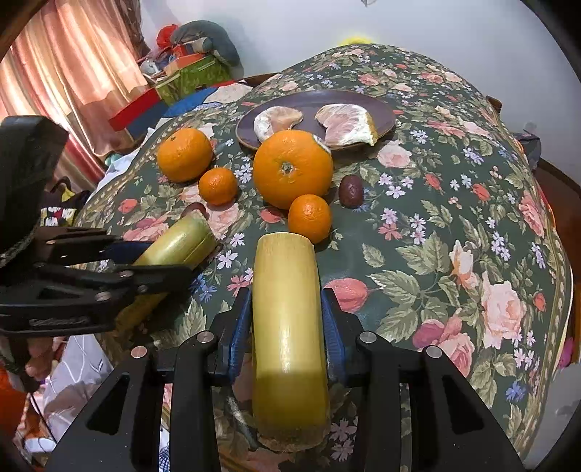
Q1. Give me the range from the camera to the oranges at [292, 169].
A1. Close to 15.0 cm.

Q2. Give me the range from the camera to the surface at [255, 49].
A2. Close to 117.0 cm.

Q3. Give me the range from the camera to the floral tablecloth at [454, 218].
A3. Close to 14.2 cm.

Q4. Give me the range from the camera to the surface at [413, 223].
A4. Close to 14.5 cm.

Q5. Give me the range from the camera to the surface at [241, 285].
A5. Close to 14.4 cm.

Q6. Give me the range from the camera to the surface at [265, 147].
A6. Close to 15.7 cm.

